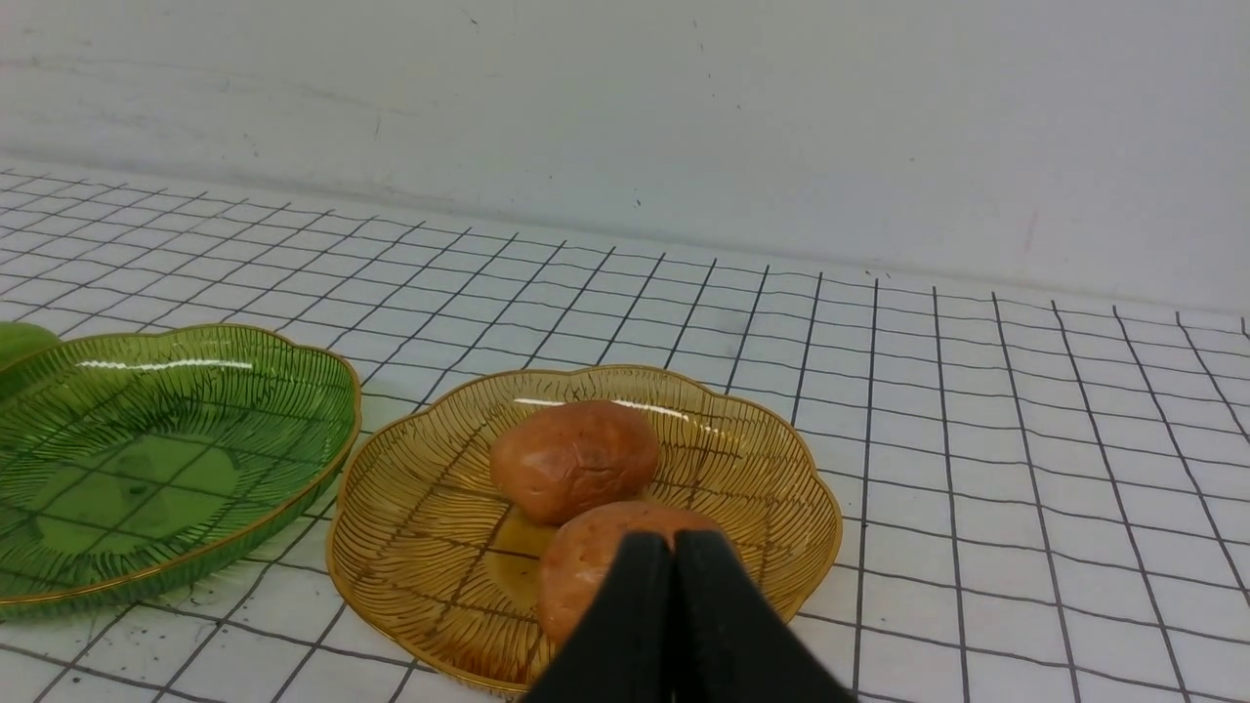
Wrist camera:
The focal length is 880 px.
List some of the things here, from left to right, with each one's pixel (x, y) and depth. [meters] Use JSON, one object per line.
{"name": "green object", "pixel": [18, 340], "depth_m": 0.568}
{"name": "green glass plate", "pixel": [134, 467], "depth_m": 0.527}
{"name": "amber glass plate", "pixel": [423, 546], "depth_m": 0.470}
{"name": "brown potato", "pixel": [561, 463], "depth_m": 0.459}
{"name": "brown potato", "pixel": [580, 555], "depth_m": 0.388}

